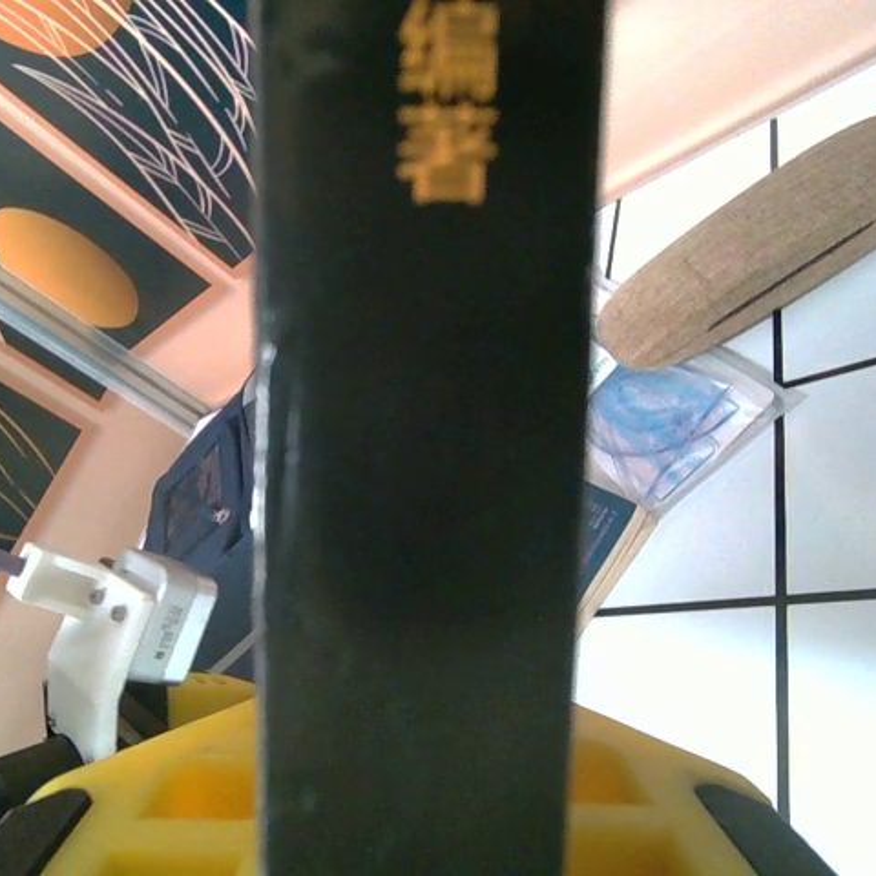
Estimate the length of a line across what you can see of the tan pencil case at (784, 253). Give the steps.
True size ≈ 5.6 cm
Endpoints: (745, 191), (809, 291)
Size in pixels = √((809 − 745)² + (291 − 191)²) = 119 px
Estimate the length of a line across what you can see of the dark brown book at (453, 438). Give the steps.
True size ≈ 1.9 cm
Endpoints: (256, 438), (583, 438)
Size in pixels = 583 − 256 = 327 px
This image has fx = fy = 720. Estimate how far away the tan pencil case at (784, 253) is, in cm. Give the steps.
Distance from the camera = focal length × true size / size in pixels = 720 × 5.6 / 119 = 33.9 cm
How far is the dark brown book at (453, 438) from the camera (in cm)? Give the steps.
Distance from the camera = focal length × true size / size in pixels = 720 × 1.9 / 327 = 4.2 cm
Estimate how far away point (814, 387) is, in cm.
29.9
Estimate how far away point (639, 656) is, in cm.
29.3
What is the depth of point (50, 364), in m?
0.869
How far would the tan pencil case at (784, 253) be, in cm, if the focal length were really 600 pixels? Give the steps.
Distance from the camera = focal length × true size / size in pixels = 600 × 5.6 / 119 = 28.2 cm
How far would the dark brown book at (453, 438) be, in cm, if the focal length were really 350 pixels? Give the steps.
Distance from the camera = focal length × true size / size in pixels = 350 × 1.9 / 327 = 2.0 cm
